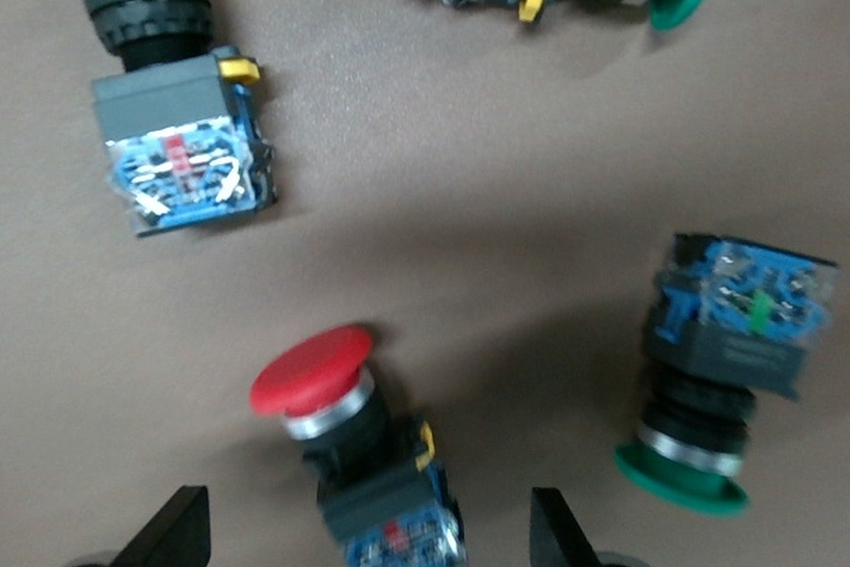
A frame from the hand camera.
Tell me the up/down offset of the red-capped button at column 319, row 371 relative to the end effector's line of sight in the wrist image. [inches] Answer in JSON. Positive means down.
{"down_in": -1.6}
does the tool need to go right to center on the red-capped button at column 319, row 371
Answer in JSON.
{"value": false}
